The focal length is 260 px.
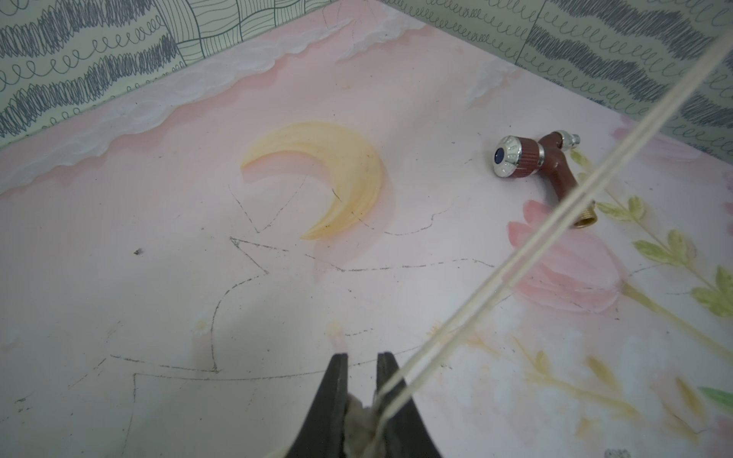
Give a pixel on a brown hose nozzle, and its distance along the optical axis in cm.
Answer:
(543,159), 25.7 cm

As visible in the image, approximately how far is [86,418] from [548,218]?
0.39 m

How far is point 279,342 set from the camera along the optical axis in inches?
7.62

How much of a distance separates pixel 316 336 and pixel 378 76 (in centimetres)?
32.9

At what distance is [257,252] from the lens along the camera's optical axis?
0.750ft

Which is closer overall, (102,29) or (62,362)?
(62,362)

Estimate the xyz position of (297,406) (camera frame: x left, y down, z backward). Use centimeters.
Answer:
(4.4, 11.7, -17.4)

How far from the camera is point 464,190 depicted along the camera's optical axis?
269 mm

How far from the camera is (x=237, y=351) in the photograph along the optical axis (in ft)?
0.62

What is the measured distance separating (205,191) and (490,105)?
356mm

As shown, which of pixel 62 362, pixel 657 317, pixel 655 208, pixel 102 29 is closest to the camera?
pixel 62 362

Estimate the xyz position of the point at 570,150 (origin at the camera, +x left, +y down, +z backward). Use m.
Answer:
(-0.246, -0.079, -0.302)

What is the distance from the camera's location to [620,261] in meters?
0.23

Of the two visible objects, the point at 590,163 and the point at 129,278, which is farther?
the point at 590,163

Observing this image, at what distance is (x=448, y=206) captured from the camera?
258 millimetres

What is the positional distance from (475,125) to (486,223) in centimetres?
13.5

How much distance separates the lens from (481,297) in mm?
213

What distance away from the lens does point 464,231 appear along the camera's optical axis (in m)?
0.24
